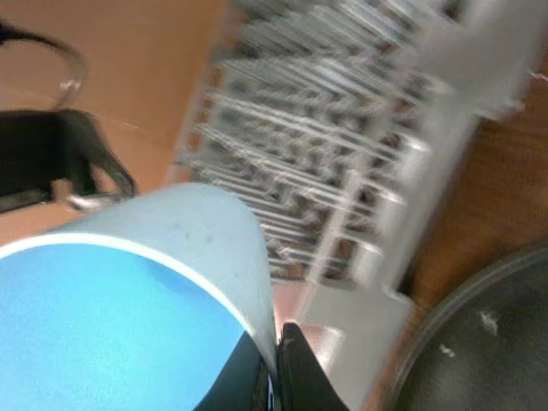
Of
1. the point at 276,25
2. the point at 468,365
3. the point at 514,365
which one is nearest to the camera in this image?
the point at 514,365

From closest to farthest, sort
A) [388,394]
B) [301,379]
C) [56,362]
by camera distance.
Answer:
[301,379] → [56,362] → [388,394]

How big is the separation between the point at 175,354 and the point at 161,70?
82.4 cm

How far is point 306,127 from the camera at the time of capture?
0.473 metres

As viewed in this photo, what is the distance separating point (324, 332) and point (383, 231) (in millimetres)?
92

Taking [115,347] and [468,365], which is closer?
[115,347]

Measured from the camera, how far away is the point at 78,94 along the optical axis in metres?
0.786

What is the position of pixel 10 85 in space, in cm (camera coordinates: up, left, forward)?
(24.7, 53.9, 74.7)

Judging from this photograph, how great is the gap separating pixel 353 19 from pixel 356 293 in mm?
307

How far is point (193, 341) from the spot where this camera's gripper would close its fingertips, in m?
0.046

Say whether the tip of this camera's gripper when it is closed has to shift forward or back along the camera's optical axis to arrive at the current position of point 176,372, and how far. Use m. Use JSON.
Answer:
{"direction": "forward", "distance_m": 0.024}

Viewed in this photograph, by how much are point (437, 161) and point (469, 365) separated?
142 mm

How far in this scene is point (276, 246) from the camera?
0.460 meters

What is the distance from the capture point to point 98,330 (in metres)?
0.112

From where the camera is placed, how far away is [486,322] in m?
0.247

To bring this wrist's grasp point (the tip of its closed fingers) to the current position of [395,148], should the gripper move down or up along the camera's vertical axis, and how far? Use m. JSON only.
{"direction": "up", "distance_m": 0.075}

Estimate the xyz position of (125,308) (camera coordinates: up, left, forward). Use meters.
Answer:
(-0.034, 0.049, 0.122)

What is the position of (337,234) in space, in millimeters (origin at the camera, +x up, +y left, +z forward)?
(-20, -43, 252)

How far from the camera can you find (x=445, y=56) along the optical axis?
0.238 meters

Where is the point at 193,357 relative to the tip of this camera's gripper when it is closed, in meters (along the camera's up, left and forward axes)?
(-0.017, 0.026, 0.030)

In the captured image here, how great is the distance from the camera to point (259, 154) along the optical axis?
52.9 cm

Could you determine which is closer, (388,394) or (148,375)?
(148,375)

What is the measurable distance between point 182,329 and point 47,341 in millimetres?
43

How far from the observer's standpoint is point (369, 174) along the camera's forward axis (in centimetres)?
25.5

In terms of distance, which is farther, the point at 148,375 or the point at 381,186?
the point at 381,186

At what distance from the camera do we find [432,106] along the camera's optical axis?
0.822ft

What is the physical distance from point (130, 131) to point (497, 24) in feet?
2.541
